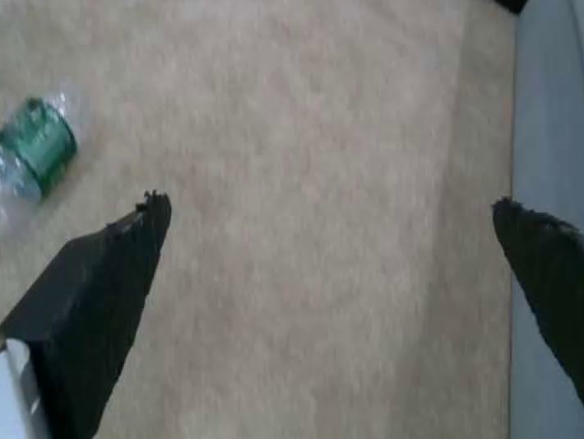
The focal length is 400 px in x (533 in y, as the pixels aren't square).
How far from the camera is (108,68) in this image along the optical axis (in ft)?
1.727

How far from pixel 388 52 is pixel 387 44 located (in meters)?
0.020

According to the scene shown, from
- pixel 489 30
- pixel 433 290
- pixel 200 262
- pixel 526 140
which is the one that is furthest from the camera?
pixel 489 30

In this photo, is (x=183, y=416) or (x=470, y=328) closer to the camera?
(x=183, y=416)

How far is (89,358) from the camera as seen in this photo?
3.20 inches

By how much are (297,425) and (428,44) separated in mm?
663

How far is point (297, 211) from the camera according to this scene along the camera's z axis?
19.83 inches

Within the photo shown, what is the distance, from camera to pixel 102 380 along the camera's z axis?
0.086 m

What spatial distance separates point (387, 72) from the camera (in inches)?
28.27

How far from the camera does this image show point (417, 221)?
55.5 cm

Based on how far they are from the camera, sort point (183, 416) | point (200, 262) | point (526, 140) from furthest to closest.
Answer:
point (526, 140)
point (200, 262)
point (183, 416)

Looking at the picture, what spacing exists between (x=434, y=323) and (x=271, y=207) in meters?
0.225

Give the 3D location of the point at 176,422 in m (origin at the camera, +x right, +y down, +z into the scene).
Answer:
(-0.100, 0.132, 0.352)

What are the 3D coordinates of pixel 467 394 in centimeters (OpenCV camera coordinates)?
(19.9, 14.8, 44.6)

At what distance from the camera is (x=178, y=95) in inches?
21.27

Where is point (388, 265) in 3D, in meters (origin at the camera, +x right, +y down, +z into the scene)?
(0.123, 0.044, 0.504)

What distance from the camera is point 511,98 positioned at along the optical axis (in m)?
0.803

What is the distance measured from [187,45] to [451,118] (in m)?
0.460

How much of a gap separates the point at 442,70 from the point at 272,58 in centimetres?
36.0

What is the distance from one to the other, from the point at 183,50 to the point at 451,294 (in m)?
0.455

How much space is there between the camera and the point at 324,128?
0.594 meters

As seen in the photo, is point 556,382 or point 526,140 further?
point 526,140

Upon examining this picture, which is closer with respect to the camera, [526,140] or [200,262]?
[200,262]
